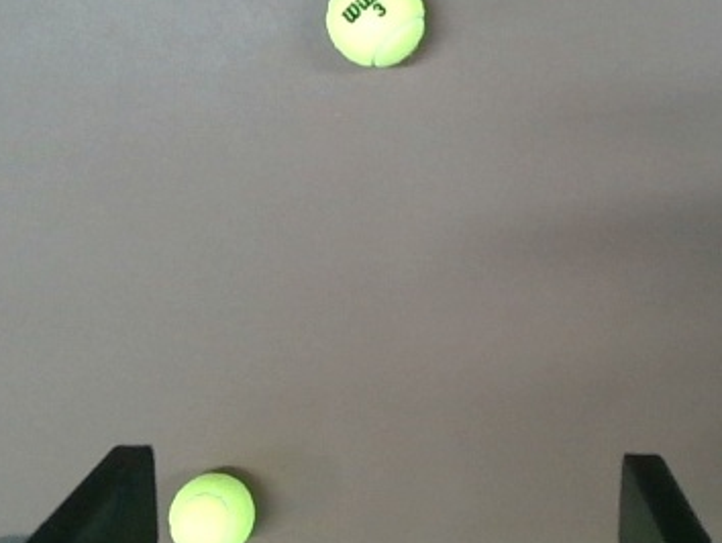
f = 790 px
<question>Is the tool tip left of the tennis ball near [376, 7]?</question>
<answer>no</answer>
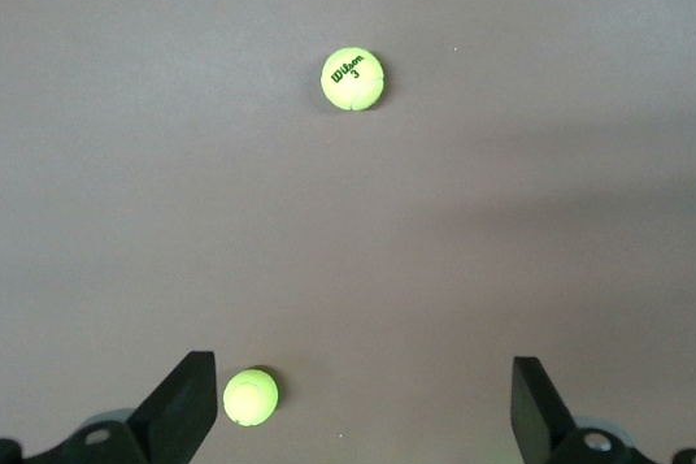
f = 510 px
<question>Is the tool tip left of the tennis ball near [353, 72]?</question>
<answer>no</answer>
